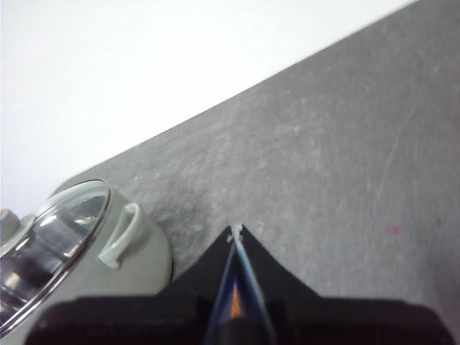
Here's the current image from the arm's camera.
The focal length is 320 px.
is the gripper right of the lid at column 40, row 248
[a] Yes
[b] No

[a]

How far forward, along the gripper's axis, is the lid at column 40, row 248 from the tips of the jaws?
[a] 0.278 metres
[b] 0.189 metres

[a]

